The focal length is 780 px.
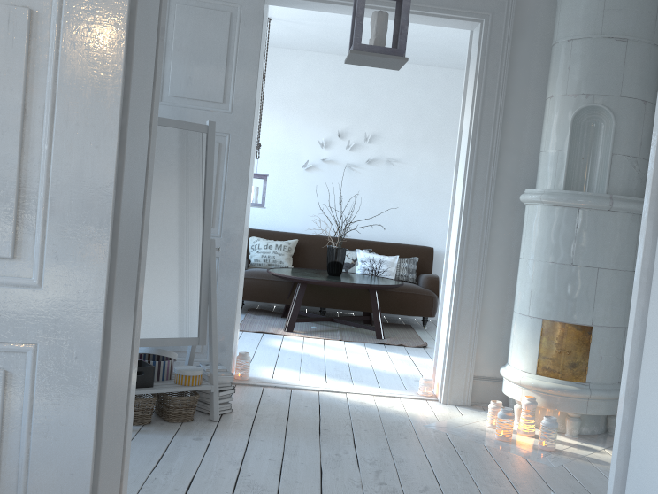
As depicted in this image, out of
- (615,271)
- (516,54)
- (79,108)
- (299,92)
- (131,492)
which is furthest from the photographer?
(299,92)

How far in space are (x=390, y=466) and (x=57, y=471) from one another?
6.76 ft

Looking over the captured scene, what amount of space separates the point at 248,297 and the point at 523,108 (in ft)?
12.6

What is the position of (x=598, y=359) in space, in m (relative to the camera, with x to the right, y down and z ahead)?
(1.47, 0.61, 4.17)

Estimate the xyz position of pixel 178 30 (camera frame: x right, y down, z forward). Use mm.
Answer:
(-845, -1216, 4522)

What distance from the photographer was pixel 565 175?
4268 mm

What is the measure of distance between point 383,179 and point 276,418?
16.4ft

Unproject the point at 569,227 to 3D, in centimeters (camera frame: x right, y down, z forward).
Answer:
(130, -11, 419)

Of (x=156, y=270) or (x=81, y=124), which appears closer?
(x=81, y=124)

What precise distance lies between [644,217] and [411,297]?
5805 millimetres

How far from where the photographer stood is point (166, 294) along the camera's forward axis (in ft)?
12.8

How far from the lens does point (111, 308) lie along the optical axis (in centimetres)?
172

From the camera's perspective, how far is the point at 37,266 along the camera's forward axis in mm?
1616

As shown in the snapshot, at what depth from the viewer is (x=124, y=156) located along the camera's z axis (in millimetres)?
1706

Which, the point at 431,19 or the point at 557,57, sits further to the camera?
the point at 431,19

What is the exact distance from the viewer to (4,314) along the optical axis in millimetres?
1609

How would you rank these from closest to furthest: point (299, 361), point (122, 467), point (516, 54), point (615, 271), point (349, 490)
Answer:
point (122, 467), point (349, 490), point (615, 271), point (516, 54), point (299, 361)

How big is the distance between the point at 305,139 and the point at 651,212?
270 inches

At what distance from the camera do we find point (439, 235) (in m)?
8.75

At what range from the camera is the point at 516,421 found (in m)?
4.40

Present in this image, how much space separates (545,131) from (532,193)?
39 cm

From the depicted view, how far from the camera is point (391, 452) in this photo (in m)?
3.66

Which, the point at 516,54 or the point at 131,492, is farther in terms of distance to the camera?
the point at 516,54
